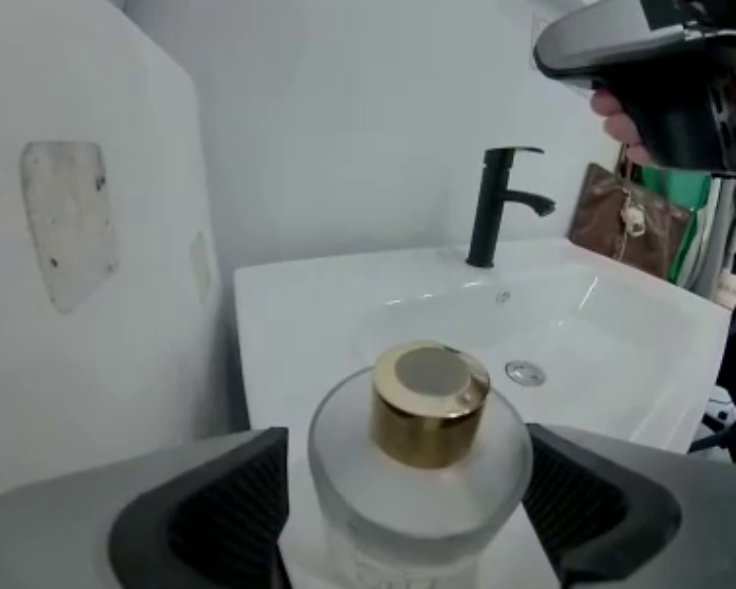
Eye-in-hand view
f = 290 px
distance from the surface at <282, 244> to the surface at <526, 121> is roughly 19.5 in
The range from the camera to the surface at <633, 116> is 4.2 in.
The front-to-back separation from the surface at <250, 92> back to the surface at <576, 381> is 1.9 in.
Relative to the camera, the surface at <526, 121> sits at a depth of 18.2 in.
Weighing the surface at <215, 117> against the surface at <627, 320> for camera distance, the nearer is the surface at <215, 117>.
Measured from the camera, the surface at <282, 244> is 15.9 in away.
